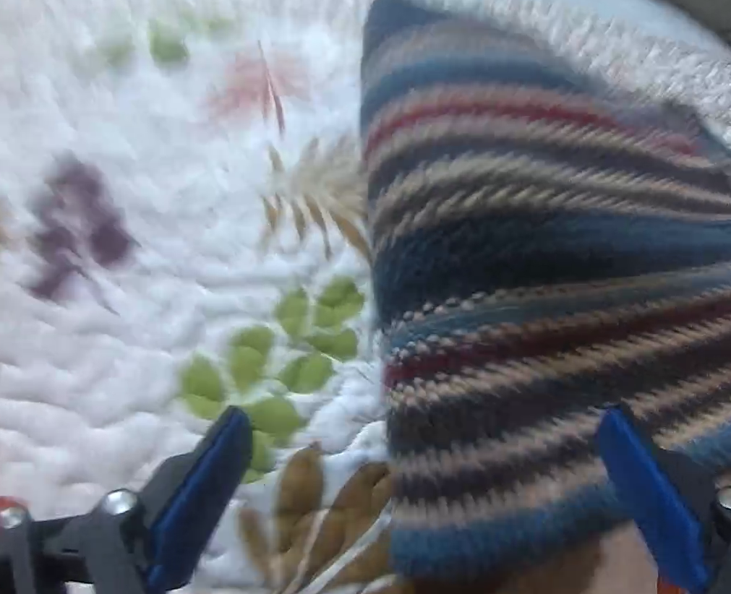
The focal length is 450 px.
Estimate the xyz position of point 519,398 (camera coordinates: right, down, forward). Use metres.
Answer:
(0.045, 0.031, 0.125)

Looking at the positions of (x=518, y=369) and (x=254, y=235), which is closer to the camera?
(x=518, y=369)

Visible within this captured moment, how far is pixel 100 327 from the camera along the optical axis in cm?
17.1

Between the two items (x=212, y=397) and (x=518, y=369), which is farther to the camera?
(x=212, y=397)

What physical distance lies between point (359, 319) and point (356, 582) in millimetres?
108

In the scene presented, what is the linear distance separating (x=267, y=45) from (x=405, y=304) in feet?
0.800

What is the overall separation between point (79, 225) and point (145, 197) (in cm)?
3.9

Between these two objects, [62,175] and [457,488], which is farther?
[62,175]

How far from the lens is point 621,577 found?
0.137 m

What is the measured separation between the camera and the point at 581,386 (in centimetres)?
12.7

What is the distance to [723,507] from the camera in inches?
2.17

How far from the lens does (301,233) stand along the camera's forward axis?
20.7cm

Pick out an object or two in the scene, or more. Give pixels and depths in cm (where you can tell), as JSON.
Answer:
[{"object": "striped knit garment", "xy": [571, 282]}, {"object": "floral quilt", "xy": [65, 239], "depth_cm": 18.4}]

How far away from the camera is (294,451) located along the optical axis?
162mm

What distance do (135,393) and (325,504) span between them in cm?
8.8

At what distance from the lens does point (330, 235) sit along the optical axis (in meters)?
0.208

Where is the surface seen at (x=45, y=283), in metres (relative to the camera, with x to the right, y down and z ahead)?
(-0.155, -0.005, 0.172)

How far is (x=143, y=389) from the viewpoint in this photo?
0.164 m
